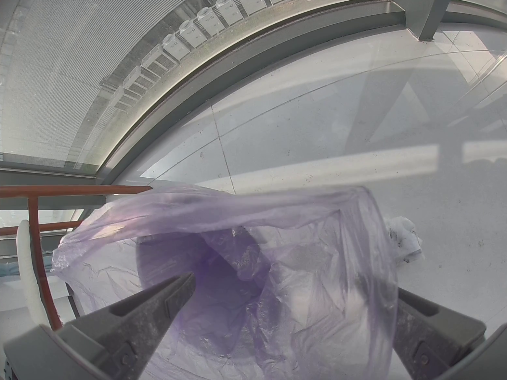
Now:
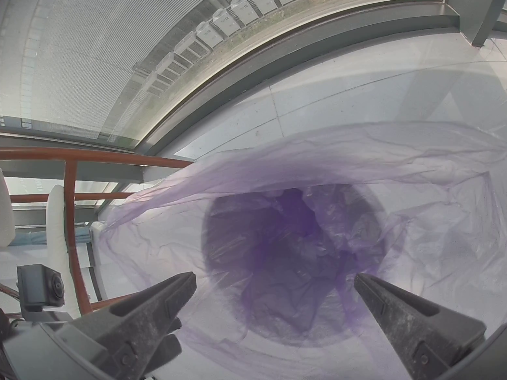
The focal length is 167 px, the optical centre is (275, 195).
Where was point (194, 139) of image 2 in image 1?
[148, 162]
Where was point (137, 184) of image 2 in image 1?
[102, 209]
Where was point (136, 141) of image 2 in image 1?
[96, 166]
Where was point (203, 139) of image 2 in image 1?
[155, 163]
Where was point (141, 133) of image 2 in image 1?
[100, 159]
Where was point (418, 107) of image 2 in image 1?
[356, 113]
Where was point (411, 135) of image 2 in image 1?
[349, 142]
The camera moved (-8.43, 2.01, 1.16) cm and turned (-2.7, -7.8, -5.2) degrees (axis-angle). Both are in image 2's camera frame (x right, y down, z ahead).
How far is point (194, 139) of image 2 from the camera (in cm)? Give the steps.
Same point in image 1: (148, 162)
Lens distortion: too large to triangulate
Depth by eye: about 55.7 cm
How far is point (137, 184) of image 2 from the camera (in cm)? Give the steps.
Same point in image 1: (102, 209)
Lens distortion: too large to triangulate
Depth by eye: about 74.7 cm
